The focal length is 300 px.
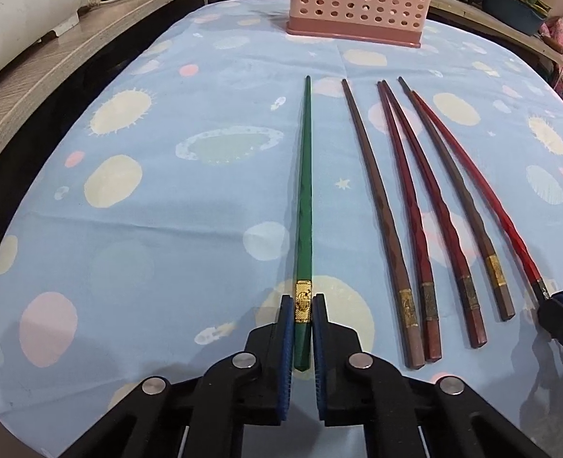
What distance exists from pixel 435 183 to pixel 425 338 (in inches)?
4.03

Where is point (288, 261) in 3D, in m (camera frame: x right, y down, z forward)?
(0.003, 0.017, 0.149)

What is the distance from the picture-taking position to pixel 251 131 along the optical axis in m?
0.204

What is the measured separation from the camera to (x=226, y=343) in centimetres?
12.6

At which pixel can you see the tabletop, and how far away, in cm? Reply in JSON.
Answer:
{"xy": [133, 227], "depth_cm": 16.0}

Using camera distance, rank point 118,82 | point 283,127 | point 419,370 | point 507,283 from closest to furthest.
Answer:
1. point 419,370
2. point 507,283
3. point 283,127
4. point 118,82

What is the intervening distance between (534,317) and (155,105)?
32.5 cm

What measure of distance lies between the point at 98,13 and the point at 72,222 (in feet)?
1.158

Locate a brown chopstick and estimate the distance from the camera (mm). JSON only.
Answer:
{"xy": [383, 212], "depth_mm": 163}

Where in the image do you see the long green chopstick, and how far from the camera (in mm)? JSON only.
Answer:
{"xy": [305, 202], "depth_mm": 164}

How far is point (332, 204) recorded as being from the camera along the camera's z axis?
0.169m

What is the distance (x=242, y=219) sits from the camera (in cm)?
16.3

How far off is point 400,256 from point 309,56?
0.781 feet

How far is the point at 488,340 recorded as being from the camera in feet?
0.394

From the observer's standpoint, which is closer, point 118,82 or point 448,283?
point 448,283

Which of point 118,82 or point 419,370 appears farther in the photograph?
point 118,82

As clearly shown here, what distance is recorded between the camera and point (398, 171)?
183 millimetres

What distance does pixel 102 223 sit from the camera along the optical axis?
0.161 meters

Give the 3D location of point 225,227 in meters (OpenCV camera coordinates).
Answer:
(-0.031, -0.001, 0.160)

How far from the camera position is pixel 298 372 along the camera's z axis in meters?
0.119
